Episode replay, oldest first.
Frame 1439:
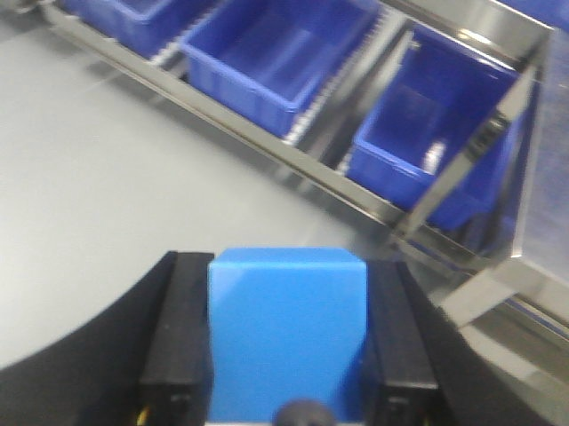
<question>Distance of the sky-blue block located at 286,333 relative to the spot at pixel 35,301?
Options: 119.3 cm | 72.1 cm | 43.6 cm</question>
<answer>119.3 cm</answer>
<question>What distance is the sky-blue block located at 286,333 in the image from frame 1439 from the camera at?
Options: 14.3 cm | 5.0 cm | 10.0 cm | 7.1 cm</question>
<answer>10.0 cm</answer>
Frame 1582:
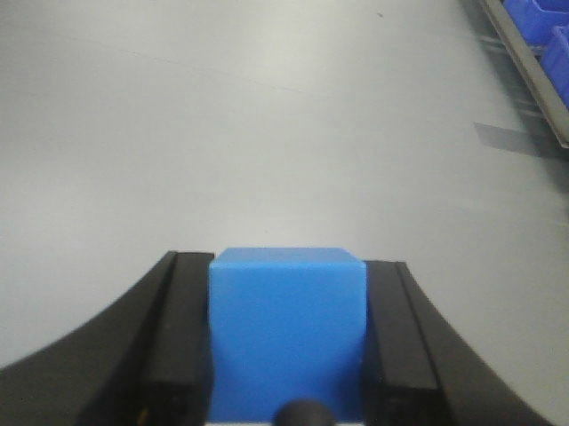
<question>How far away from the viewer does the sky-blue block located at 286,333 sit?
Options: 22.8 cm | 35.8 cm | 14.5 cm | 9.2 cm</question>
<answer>9.2 cm</answer>
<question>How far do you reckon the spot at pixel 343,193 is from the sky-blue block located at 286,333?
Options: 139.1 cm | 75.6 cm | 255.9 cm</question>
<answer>139.1 cm</answer>
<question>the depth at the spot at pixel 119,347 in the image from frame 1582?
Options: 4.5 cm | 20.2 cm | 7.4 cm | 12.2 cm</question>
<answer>7.4 cm</answer>
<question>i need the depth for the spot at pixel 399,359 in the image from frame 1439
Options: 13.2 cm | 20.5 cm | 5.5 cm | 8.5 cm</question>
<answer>8.5 cm</answer>
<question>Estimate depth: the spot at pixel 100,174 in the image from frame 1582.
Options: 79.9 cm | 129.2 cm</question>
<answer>129.2 cm</answer>
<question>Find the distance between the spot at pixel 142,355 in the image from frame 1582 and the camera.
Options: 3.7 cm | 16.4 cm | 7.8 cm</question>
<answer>7.8 cm</answer>
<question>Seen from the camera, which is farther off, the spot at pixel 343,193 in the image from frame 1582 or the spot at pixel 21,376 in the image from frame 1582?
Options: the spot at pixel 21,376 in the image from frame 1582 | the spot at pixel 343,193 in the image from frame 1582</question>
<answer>the spot at pixel 343,193 in the image from frame 1582</answer>
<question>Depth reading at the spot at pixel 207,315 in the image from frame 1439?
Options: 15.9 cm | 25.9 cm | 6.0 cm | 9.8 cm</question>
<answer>9.8 cm</answer>
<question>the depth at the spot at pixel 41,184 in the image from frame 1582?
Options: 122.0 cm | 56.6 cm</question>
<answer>122.0 cm</answer>
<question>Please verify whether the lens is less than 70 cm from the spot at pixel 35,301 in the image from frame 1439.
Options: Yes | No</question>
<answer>No</answer>
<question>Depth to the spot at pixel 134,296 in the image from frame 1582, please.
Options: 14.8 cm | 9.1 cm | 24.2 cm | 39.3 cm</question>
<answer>9.1 cm</answer>
